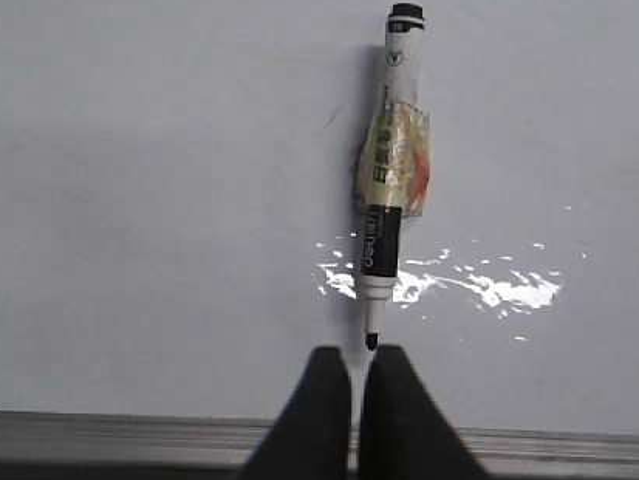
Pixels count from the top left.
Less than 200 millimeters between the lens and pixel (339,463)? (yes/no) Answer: Yes.
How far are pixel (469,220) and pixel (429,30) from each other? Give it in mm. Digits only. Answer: 85
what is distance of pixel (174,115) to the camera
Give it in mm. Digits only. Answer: 318
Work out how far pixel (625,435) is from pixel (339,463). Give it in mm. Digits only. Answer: 286
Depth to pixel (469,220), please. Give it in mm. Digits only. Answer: 327
